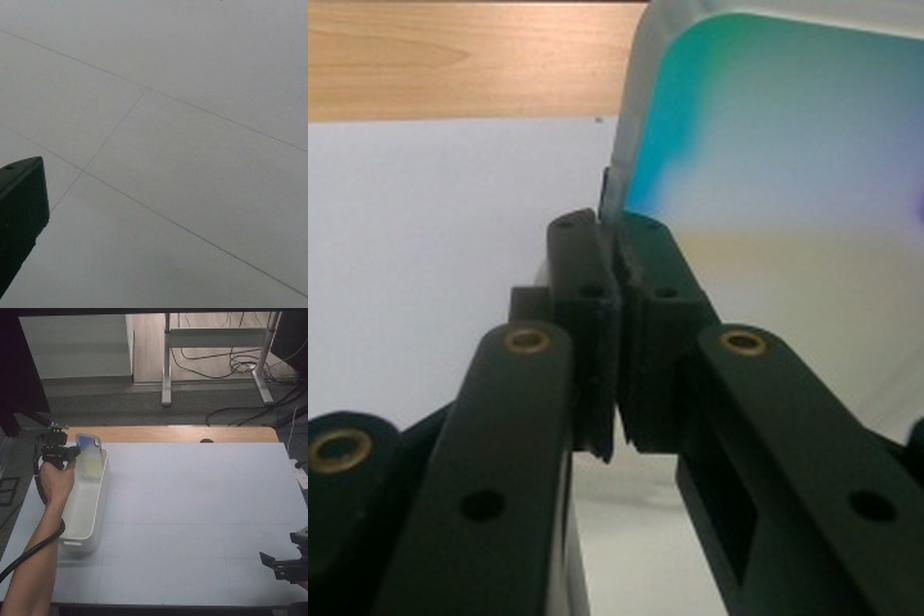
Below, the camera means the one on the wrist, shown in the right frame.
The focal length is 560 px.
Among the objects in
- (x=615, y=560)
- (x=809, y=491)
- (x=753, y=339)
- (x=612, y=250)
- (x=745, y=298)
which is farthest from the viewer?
(x=615, y=560)

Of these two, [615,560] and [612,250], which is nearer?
[612,250]

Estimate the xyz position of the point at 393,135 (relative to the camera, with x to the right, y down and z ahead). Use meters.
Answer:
(-0.092, -0.072, 0.222)

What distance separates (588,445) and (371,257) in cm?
14.3

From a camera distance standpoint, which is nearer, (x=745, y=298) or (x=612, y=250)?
(x=612, y=250)

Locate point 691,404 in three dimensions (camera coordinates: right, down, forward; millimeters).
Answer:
(11, 14, 83)

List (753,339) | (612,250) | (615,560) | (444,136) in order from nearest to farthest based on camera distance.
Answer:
1. (753,339)
2. (612,250)
3. (615,560)
4. (444,136)

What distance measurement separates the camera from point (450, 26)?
279 millimetres

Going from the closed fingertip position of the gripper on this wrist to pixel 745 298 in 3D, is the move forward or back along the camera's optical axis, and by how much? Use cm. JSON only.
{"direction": "forward", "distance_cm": 3.9}

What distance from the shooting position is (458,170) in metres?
0.222

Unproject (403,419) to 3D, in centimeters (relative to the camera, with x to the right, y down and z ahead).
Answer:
(-7.0, 3.7, 17.8)

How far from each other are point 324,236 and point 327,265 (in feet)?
0.039

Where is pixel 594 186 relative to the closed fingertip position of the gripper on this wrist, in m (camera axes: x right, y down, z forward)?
(-0.004, -0.046, 0.124)

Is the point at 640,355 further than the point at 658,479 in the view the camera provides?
No

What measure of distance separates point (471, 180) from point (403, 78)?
8.3 centimetres

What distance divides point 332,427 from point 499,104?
0.768 feet

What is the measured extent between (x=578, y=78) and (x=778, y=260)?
0.625ft

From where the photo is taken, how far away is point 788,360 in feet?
0.253

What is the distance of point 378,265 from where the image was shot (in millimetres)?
198

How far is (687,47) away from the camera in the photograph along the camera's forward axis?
9.6cm

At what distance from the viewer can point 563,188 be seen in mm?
229

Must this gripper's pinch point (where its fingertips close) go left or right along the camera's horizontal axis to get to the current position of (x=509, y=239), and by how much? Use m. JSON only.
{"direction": "left", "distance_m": 0.036}

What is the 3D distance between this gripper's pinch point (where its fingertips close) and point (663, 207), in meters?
0.027

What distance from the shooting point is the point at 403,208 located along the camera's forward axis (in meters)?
0.209

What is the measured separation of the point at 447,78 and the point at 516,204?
94mm

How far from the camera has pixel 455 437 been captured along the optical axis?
0.197 ft

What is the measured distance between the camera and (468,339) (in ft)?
0.637
